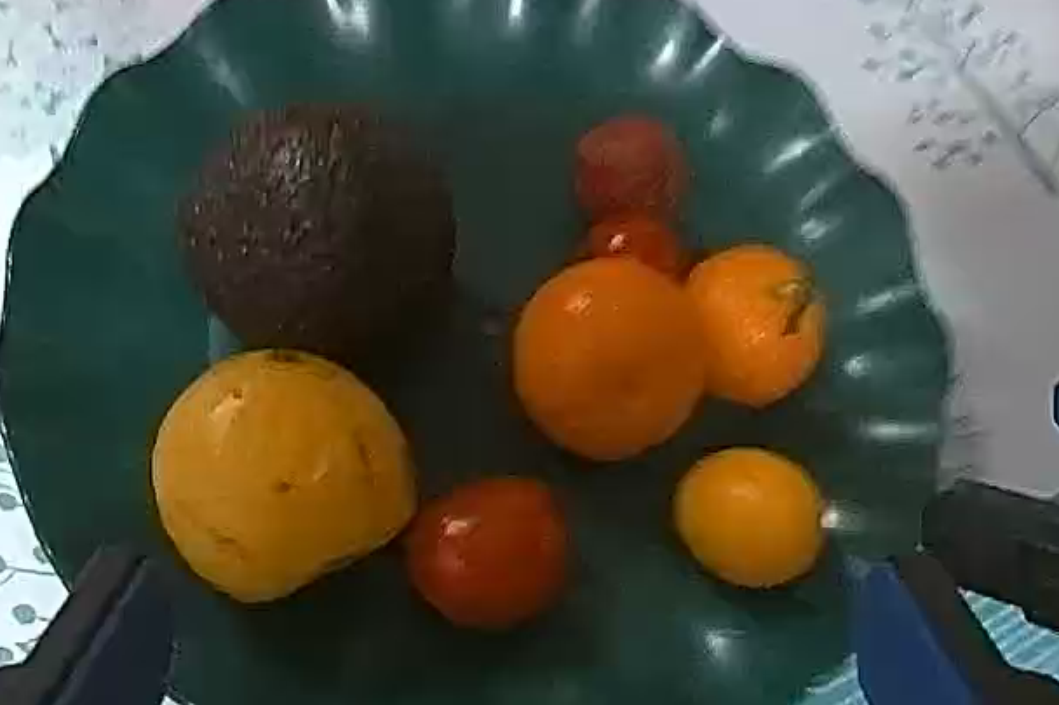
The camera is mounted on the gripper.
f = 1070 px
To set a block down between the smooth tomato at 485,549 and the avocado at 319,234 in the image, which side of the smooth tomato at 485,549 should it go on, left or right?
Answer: Left.
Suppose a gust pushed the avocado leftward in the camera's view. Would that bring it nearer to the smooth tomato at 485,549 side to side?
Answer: No.
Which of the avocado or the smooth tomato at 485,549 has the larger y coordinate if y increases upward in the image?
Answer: The avocado.
